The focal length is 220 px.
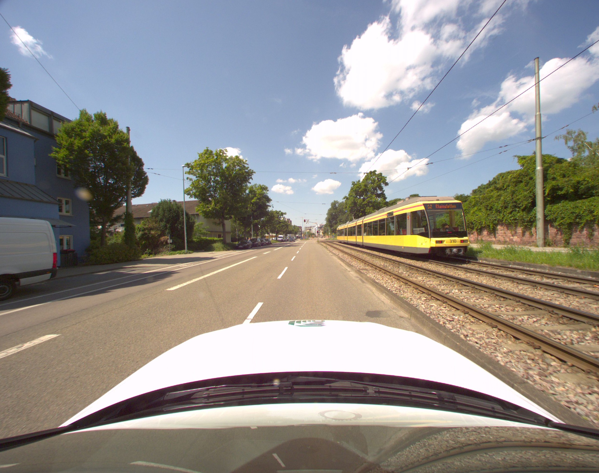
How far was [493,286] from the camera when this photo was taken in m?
5.46

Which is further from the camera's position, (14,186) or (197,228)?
(197,228)

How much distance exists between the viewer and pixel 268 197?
151ft

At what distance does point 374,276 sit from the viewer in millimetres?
7825

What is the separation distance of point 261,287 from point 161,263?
1413cm

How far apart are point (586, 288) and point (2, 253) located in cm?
1678

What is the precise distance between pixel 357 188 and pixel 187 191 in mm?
35814

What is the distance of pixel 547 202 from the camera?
14.1m

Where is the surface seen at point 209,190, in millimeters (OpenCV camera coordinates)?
(-14866, -6918, 35445)

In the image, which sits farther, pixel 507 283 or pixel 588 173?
pixel 588 173

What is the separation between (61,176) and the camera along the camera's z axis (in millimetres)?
16437

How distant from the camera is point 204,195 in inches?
1248

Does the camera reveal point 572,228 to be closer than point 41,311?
No

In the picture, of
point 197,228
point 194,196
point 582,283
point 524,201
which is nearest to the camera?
point 582,283

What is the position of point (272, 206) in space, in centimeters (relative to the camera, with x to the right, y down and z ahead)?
(-660, -602, 4744)

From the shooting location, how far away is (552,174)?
1396 centimetres

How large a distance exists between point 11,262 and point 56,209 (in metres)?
8.88

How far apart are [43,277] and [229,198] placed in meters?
23.6

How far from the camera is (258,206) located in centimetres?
4671

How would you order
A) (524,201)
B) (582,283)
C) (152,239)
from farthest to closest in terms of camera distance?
(152,239), (524,201), (582,283)

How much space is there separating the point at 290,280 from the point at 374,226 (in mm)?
13651

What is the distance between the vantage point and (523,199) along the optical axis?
1504 centimetres

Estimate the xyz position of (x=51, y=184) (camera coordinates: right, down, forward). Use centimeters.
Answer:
(-1765, -352, 1568)
